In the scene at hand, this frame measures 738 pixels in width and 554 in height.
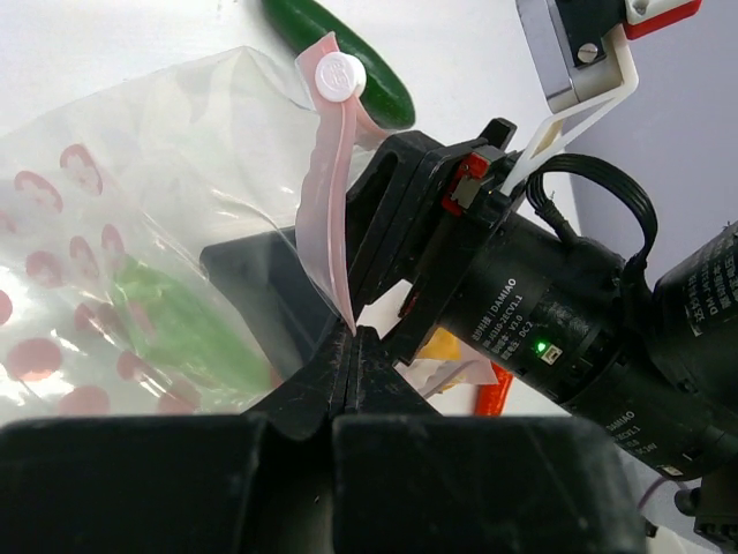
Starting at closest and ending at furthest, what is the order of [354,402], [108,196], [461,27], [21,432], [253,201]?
1. [21,432]
2. [354,402]
3. [108,196]
4. [253,201]
5. [461,27]

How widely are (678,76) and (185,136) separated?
586 millimetres

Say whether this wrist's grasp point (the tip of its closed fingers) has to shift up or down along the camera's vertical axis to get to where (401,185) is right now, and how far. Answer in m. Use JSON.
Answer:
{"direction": "up", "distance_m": 0.045}

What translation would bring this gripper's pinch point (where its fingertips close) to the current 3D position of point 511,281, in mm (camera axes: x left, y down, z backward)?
(-56, -17, -15)

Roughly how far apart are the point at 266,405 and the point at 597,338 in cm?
12.2

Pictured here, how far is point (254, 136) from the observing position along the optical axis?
0.364m

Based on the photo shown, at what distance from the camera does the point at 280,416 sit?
0.077 meters

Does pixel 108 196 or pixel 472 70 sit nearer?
pixel 108 196

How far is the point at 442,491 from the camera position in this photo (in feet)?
0.102

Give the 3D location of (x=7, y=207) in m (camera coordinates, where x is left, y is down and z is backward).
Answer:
(0.218, -0.045, -0.266)

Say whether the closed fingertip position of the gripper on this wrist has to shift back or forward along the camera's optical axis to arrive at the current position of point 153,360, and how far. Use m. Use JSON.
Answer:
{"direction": "forward", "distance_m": 0.152}

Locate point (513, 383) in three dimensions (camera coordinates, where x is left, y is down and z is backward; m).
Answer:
(-0.167, 0.118, -0.530)

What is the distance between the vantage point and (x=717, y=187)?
21.75 inches

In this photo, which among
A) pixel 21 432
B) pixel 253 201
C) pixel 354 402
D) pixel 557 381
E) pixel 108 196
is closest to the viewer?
pixel 21 432

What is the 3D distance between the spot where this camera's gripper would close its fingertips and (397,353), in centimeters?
3.6

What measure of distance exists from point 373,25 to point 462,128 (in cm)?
14.5

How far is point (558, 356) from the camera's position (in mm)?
160

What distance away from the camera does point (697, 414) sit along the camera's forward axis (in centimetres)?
14.9

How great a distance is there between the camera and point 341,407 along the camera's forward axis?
8.3cm

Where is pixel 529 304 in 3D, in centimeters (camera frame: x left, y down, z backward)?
(-5.7, 0.7, -16.2)

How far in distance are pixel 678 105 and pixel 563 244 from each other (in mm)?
541

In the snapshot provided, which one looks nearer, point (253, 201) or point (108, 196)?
point (108, 196)

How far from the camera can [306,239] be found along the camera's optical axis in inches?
5.71

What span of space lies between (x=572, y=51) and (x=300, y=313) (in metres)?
0.124

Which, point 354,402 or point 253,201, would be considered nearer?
point 354,402

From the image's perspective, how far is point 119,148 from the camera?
306 millimetres
